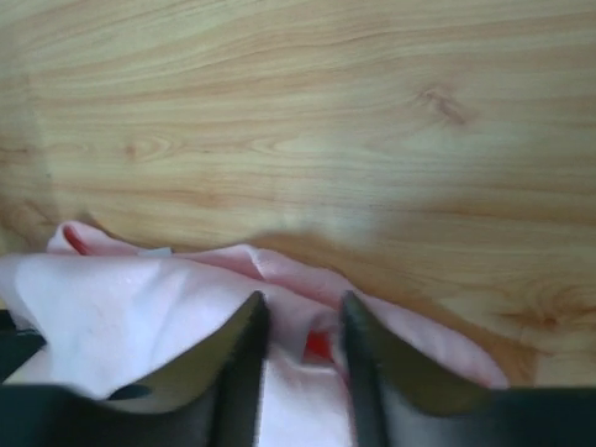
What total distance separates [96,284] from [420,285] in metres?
0.157

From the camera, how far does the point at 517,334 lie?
0.135 metres

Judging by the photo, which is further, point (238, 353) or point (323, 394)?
point (323, 394)

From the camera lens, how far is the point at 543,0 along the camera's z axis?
0.365 ft

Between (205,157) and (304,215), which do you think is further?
(205,157)

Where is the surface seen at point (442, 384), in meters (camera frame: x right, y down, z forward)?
(0.023, 0.025, 0.074)

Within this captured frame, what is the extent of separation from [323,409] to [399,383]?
8.7 centimetres

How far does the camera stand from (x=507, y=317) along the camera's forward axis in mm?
135

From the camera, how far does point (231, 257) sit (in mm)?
191

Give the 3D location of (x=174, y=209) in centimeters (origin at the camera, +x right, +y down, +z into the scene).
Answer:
(-5.4, -0.6, 21.3)

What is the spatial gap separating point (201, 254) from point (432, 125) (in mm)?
114

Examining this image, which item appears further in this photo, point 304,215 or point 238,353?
point 304,215

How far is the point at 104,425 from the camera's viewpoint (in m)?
0.037

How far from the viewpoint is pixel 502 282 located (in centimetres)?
13.4

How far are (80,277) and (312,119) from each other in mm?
149

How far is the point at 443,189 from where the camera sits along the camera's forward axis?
0.137 meters

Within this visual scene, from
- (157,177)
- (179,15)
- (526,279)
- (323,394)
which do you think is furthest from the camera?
(157,177)

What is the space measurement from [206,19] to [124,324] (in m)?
0.137

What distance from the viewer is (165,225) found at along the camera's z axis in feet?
0.720

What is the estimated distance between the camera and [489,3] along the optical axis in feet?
0.388

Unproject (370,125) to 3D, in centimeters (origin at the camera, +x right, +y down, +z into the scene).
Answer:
(2.2, -3.0, 14.6)

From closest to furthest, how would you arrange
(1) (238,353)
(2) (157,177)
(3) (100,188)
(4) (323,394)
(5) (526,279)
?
(1) (238,353) → (5) (526,279) → (4) (323,394) → (2) (157,177) → (3) (100,188)

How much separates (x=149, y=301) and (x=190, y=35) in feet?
0.359
